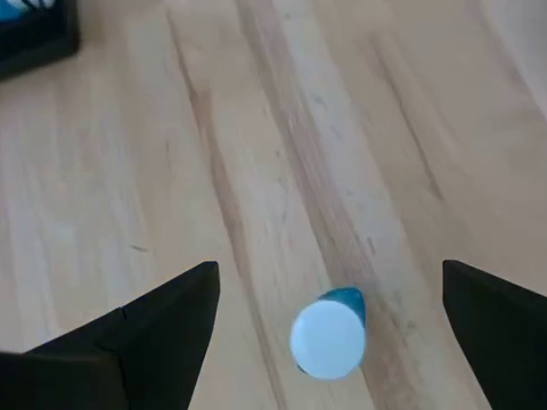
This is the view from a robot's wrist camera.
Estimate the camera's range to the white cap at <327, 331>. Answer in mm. 112 millimetres
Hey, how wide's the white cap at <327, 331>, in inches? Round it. 1 inch
